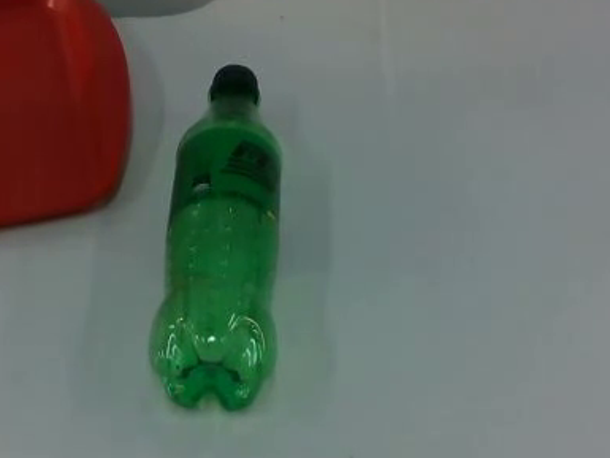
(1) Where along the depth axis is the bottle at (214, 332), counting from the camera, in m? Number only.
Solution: 0.453
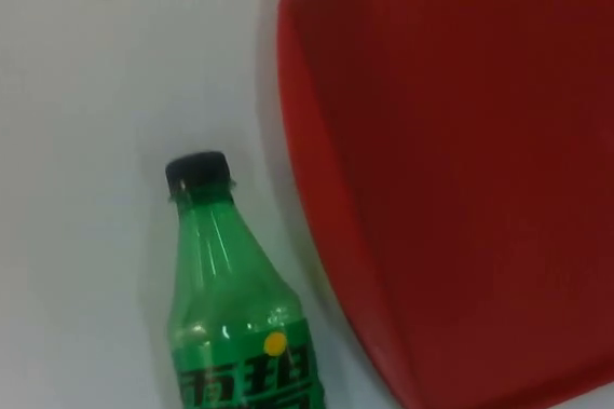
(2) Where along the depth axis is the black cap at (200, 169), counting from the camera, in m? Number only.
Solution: 0.298
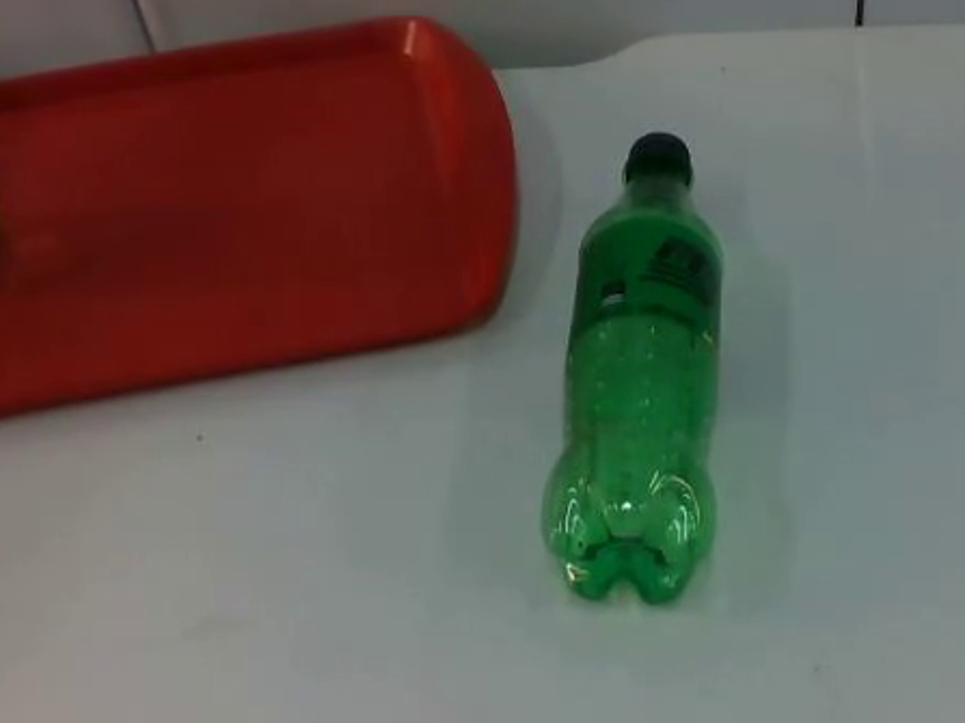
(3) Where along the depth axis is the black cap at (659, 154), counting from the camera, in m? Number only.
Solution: 0.594
